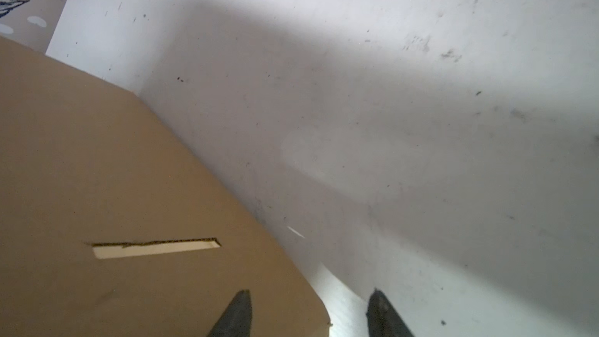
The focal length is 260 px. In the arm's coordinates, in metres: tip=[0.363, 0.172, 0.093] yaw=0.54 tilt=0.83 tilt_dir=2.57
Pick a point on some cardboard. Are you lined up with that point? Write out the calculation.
Cardboard: pixel (68, 172)
Spot straight below the gripper: (366, 274)
Error right in the picture: about -0.103 m
Error up in the picture: about 0.046 m
Picture right, in the arm's axes = (cos(yaw), sin(yaw)) = (cos(0.54), sin(0.54)) = (0.858, 0.514)
Picture up, in the arm's axes = (-sin(yaw), cos(yaw)) = (-0.514, 0.858)
Move = error right * picture right + error up * picture up = -0.103 * (0.858, 0.514) + 0.046 * (-0.514, 0.858) = (-0.112, -0.013) m
Target = tip + move = (0.363, 0.172) + (-0.112, -0.013) = (0.251, 0.159) m
Length of the move = sqrt((-0.112)^2 + (-0.013)^2) = 0.113 m
Lined up (within 0.02 m)? 0.113 >= 0.02, so no
